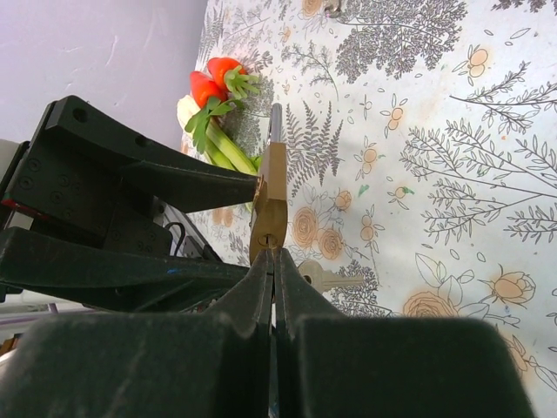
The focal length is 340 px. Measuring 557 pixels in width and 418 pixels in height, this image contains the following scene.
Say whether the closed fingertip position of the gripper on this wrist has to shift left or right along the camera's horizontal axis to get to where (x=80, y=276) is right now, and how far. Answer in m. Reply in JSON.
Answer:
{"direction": "left", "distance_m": 0.088}

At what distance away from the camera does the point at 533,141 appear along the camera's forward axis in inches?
6.86

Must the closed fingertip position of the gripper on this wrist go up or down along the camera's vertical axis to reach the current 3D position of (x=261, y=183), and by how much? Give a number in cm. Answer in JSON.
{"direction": "up", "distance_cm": 3.4}

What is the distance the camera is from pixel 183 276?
17.0cm

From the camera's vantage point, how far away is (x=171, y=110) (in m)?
0.719

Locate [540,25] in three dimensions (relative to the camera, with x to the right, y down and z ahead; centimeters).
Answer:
(13.6, -9.7, 17.7)

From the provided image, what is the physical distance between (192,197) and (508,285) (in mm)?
187

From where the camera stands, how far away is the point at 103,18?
61.0cm

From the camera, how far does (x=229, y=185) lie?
0.201 meters

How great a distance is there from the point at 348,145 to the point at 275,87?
15.6cm

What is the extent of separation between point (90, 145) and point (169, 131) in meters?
0.588

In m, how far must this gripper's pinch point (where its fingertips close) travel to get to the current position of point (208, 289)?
0.063

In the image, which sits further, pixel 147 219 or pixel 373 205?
pixel 373 205

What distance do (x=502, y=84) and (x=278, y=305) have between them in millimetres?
187

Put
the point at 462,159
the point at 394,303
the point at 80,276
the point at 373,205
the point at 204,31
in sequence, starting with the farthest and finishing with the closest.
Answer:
the point at 204,31 → the point at 373,205 → the point at 394,303 → the point at 462,159 → the point at 80,276

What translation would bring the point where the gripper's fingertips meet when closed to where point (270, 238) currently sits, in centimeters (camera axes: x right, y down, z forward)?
(-0.3, -0.7, 1.7)

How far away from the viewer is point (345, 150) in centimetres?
29.2

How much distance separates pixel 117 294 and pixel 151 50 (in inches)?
24.54

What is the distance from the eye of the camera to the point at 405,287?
9.13 inches

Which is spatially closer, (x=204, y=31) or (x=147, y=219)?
(x=147, y=219)

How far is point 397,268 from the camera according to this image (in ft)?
0.780

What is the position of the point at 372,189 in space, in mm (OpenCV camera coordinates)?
(72, -18, 263)

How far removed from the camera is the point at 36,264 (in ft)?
0.468

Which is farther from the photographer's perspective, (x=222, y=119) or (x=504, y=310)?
(x=222, y=119)

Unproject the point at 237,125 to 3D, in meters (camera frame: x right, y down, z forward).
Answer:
(-0.058, -0.122, 0.480)

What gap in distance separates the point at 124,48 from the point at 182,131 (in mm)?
188

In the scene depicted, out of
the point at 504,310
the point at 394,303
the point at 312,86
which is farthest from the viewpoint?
the point at 312,86
